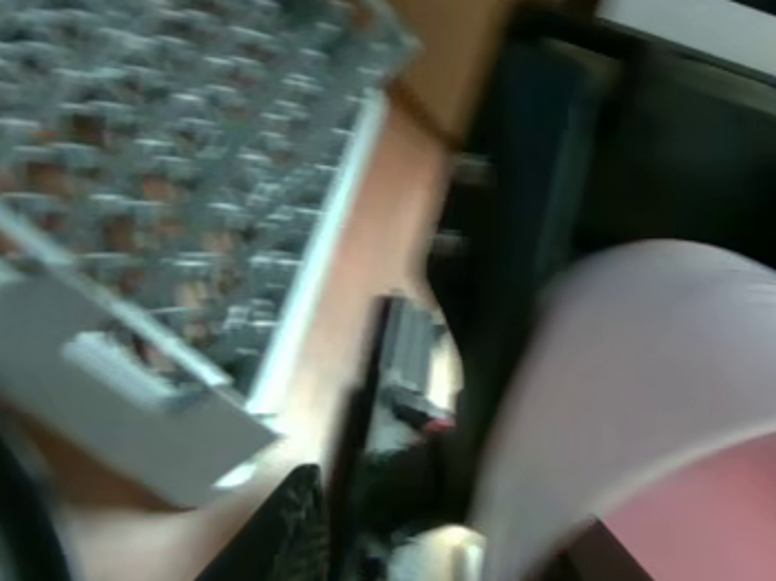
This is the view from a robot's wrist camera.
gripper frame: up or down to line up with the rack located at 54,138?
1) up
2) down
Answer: 2) down
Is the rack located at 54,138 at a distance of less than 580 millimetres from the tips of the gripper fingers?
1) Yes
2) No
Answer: 1) Yes
